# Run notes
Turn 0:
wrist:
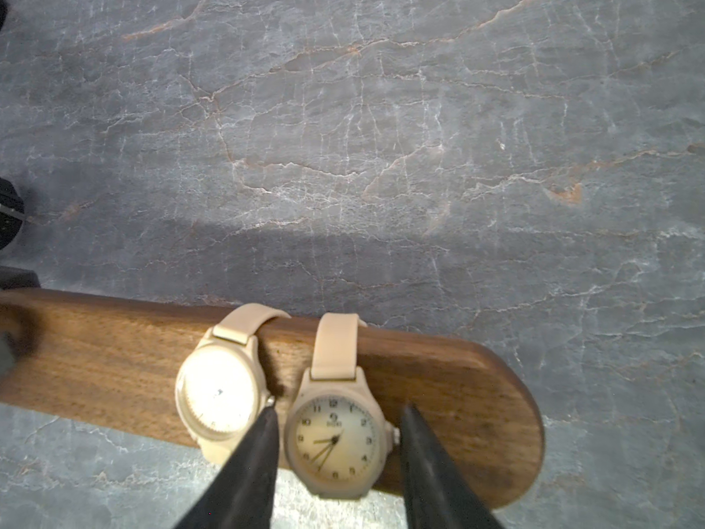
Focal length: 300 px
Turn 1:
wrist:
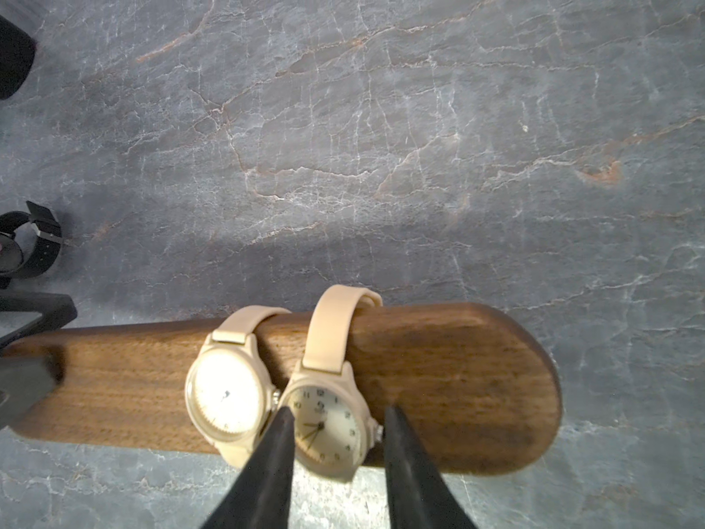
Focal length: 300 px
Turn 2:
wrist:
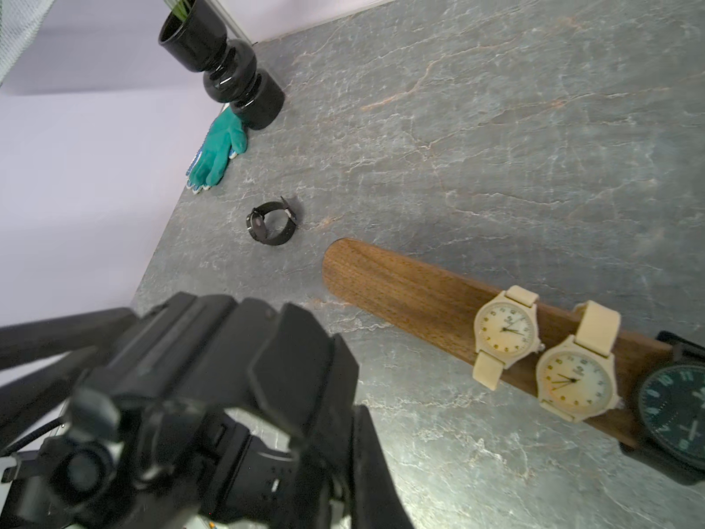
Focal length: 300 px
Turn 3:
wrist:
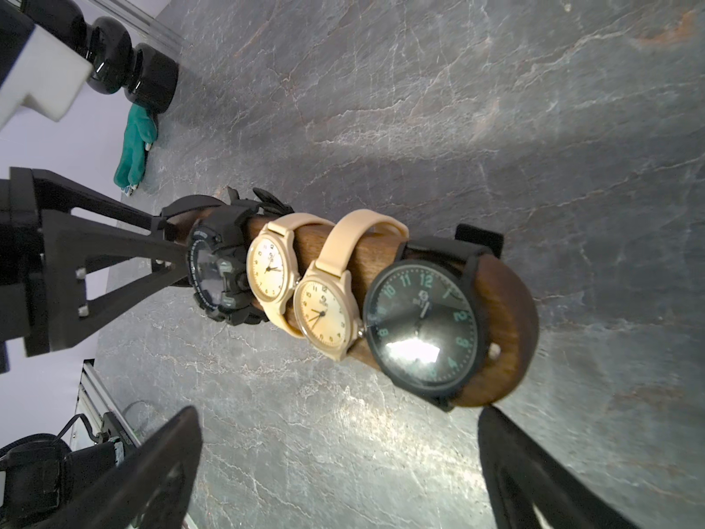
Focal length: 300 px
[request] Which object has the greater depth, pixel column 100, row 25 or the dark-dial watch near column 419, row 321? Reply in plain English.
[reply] Pixel column 100, row 25 is farther.
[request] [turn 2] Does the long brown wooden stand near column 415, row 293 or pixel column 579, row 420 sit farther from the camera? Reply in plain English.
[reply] That's the long brown wooden stand near column 415, row 293.
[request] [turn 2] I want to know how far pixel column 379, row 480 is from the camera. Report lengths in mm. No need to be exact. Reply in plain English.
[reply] Depth: 66 mm.
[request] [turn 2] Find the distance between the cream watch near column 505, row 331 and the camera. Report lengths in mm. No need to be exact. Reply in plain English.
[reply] About 175 mm.
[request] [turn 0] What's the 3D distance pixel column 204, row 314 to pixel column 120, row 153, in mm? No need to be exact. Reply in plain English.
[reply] That's roughly 222 mm.
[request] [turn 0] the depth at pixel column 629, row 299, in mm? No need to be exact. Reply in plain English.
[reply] Looks like 171 mm.
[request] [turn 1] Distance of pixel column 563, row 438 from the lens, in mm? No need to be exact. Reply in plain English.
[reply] 153 mm from the camera.
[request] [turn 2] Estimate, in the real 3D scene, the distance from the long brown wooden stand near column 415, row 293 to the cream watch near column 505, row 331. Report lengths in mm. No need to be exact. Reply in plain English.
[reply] 60 mm
